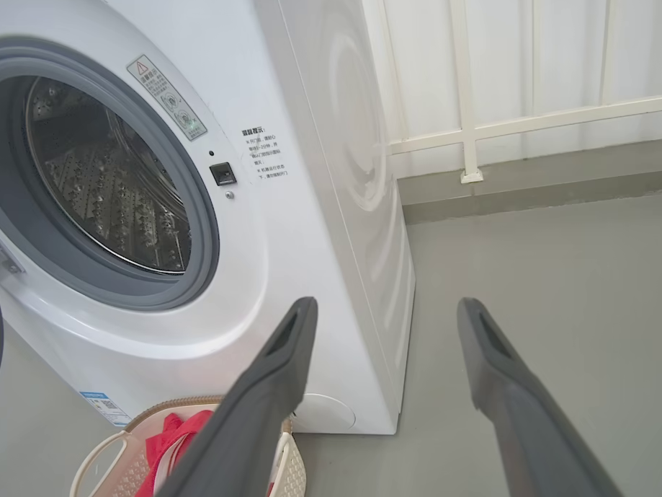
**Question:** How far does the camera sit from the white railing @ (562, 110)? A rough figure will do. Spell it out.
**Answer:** One hundred centimetres

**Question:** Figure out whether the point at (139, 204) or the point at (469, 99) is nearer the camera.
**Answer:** The point at (139, 204)

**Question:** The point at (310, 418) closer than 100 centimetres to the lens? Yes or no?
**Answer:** Yes

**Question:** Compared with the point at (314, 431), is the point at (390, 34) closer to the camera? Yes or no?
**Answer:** No

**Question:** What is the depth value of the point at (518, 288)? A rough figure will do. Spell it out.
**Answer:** Seventy-two centimetres

